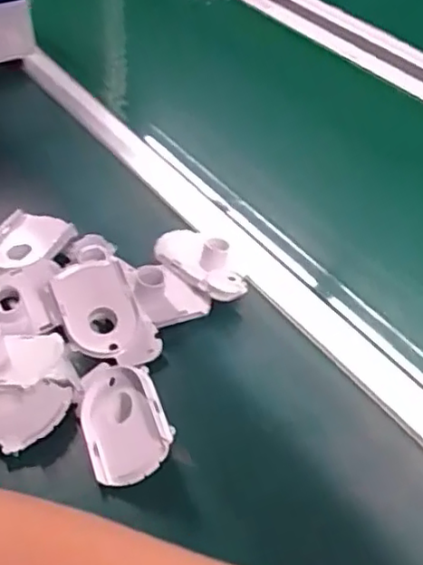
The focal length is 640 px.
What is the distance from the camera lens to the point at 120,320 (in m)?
0.536

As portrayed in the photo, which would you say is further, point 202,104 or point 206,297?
point 202,104

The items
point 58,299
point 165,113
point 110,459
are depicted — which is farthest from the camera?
point 165,113

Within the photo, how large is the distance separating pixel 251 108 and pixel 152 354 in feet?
3.302

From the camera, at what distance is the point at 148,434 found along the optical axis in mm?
442

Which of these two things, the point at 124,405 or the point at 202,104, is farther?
the point at 202,104

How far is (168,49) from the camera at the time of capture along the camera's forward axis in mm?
1236

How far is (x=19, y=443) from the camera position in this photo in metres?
0.461

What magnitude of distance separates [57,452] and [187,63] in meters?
0.990

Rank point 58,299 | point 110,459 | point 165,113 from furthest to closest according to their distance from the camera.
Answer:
point 165,113, point 58,299, point 110,459

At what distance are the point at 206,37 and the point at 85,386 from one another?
92.8cm

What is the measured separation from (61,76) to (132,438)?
59.4 centimetres

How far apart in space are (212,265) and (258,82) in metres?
0.888

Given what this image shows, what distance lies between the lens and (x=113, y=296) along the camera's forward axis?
1.768ft

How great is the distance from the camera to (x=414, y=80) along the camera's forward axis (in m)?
1.060

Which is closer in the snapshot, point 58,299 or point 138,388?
point 138,388

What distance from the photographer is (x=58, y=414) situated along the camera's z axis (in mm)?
487

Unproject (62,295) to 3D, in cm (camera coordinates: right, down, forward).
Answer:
(-12.4, 1.2, 53.4)

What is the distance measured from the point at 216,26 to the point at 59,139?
57.8 cm

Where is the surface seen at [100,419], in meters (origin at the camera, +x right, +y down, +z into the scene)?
(-0.083, 0.104, 0.475)

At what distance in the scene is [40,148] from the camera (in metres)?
0.739

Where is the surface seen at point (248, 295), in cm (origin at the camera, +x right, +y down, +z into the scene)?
(3.4, 1.3, 58.3)

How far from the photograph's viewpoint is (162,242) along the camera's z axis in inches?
23.90
